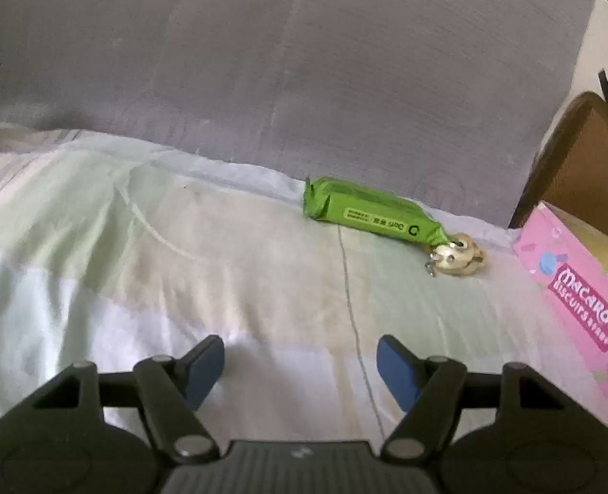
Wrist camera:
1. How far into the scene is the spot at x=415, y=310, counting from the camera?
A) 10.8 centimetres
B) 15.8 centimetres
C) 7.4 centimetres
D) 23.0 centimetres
D
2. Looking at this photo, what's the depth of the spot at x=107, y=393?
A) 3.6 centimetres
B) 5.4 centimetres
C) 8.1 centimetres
C
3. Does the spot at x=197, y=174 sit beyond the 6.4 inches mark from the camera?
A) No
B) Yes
B
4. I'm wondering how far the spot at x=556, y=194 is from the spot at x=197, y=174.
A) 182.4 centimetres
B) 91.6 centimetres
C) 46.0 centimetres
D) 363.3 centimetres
C
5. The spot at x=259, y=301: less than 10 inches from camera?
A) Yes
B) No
A
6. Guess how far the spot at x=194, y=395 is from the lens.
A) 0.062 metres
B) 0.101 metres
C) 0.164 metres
B
